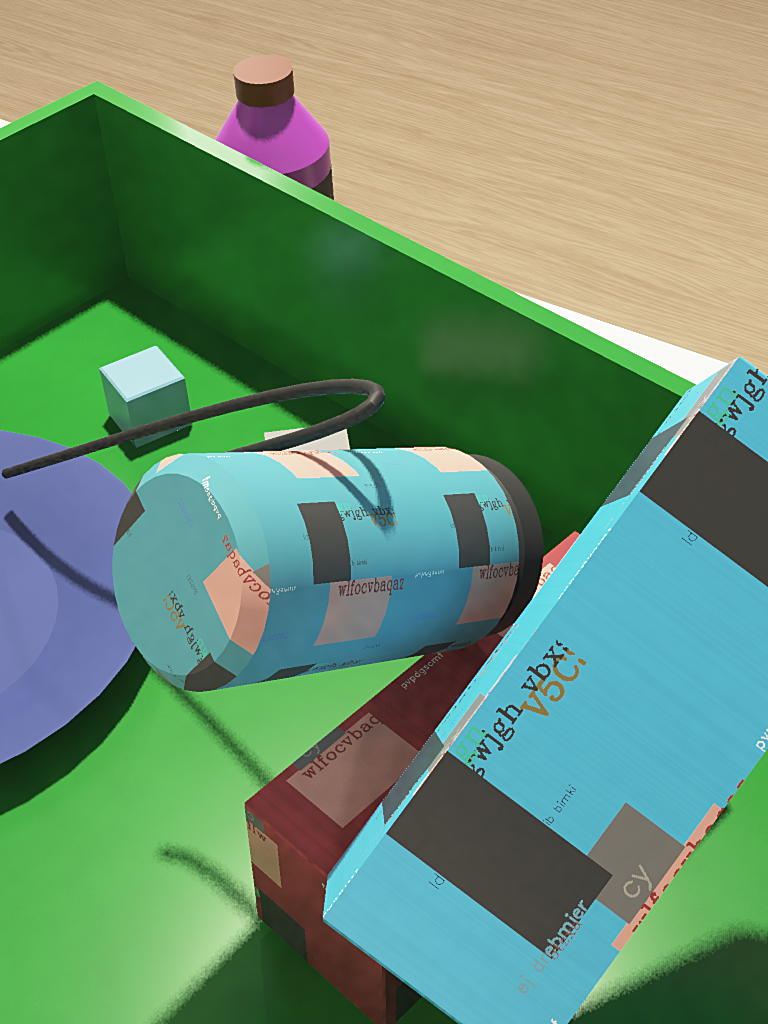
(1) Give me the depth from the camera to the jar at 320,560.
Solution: roughly 49.5 centimeters
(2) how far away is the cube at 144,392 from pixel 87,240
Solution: roughly 13.7 centimeters
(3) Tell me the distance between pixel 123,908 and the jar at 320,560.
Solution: roughly 20.3 centimeters
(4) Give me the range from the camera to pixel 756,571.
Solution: roughly 46.4 centimeters
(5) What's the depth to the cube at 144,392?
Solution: roughly 79.7 centimeters
